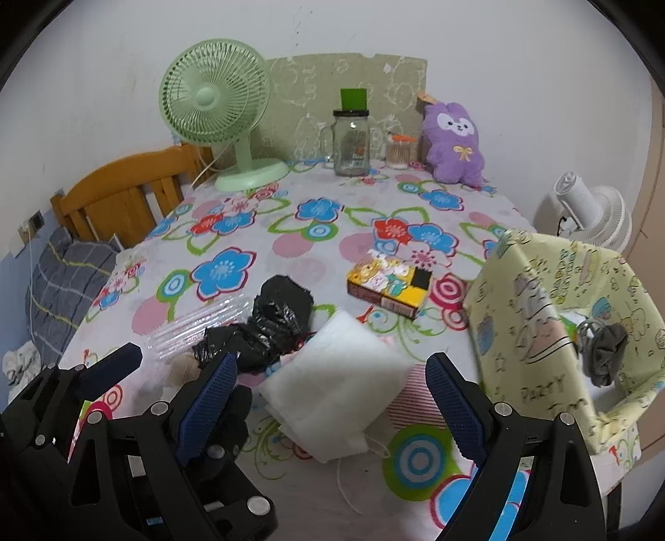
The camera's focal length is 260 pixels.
Please report the distance between the lens and pixel (149, 133). Use mm. Roughly 517 mm
Please report the distance between the lens and pixel (383, 176). Use mm. Roughly 492 mm
Please report the distance between the lens and the flowered bench at pixel (291, 233). Use mm. Roughly 340 mm
Please report the distance between the lens and pixel (146, 238). Use mm. Roughly 375 mm
Please report the distance between the lens and pixel (530, 302). Use mm. Roughly 115 mm
Please report the distance between the lens and pixel (171, 231). Use mm. Roughly 382 mm
